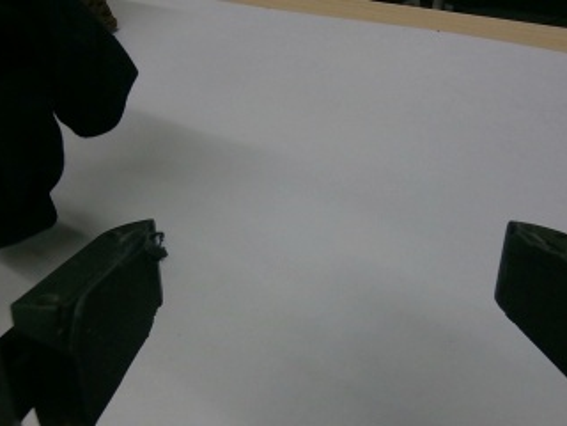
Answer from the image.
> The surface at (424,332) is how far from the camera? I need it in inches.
roughly 8.0 in
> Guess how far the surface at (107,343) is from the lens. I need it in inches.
roughly 2.7 in
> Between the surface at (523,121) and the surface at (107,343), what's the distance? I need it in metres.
roughly 0.323 m
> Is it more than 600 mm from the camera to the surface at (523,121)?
no
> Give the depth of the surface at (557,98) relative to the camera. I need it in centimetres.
roughly 30.2 cm
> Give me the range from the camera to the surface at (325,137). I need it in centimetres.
roughly 30.4 cm
